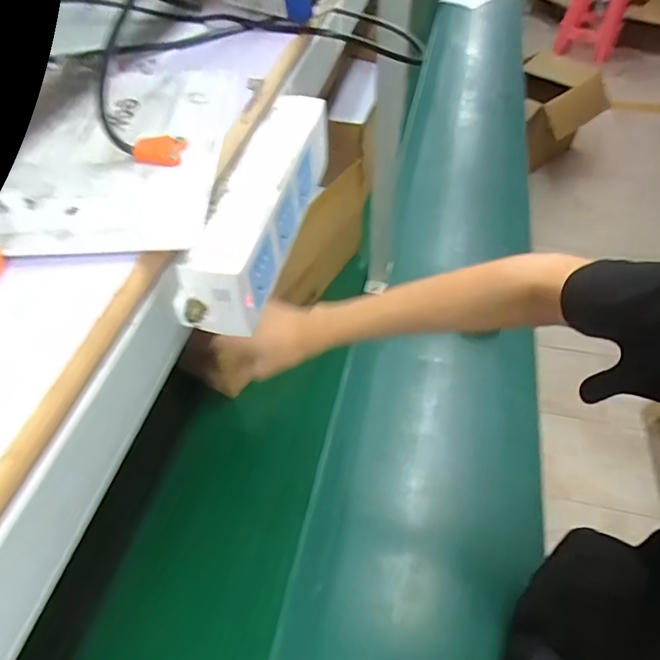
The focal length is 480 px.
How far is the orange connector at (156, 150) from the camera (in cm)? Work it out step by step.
Endpoints: (132, 147), (183, 152)
Physical size ≈ 2.5 cm
Size in pixels = √((183 − 132)² + (152 − 147)²) = 51 px
Distance = focal length × physical size ÷ size in pixels = 480 × 2.5 ÷ 51 = 23.5 cm
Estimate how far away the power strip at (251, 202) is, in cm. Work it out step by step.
Endpoints: (312, 97), (200, 330)
Physical size ≈ 15.2 cm
Size in pixels = √((312 − 200)² + (330 − 97)²) = 259 px
Distance = focal length × physical size ÷ size in pixels = 480 × 15.2 ÷ 259 = 28.2 cm
